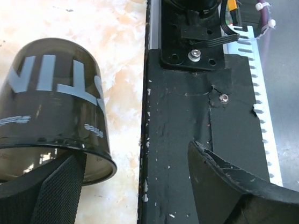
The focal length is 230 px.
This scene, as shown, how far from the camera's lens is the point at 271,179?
0.706 ft

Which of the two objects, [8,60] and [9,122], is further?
[8,60]

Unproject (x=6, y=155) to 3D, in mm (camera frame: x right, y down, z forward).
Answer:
(-95, 29, 147)

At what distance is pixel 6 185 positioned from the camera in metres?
0.078

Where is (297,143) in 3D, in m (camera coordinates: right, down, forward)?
(0.147, 0.032, 0.237)

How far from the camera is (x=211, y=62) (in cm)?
25.3

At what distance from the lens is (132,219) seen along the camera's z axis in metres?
0.183

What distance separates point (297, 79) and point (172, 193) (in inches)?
7.90

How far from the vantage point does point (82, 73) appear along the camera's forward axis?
15.3 cm

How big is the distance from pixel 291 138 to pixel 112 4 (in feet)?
0.789

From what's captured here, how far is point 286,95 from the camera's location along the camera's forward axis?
0.855 feet

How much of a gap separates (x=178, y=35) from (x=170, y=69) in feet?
0.135

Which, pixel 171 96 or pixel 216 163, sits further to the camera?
pixel 171 96

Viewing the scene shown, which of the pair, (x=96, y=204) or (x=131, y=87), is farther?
(x=131, y=87)

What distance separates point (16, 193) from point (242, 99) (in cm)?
22.6

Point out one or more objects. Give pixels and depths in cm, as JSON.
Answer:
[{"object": "takeout coffee", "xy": [46, 109], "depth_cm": 12.2}]

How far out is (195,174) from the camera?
0.129m

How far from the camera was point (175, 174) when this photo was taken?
0.202m
